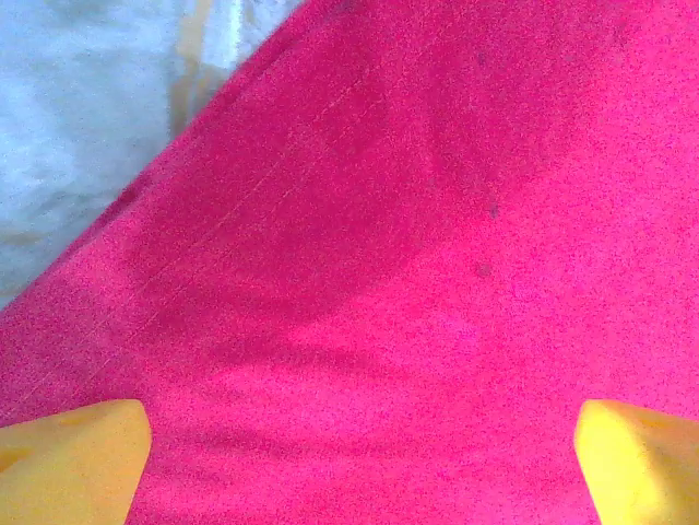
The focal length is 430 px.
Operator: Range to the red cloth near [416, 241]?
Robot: 12.1 cm.
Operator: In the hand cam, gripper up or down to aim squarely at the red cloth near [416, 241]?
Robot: Up.
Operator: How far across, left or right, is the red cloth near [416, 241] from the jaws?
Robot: 1.6 cm to the right.
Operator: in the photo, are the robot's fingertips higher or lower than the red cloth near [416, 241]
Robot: Lower.
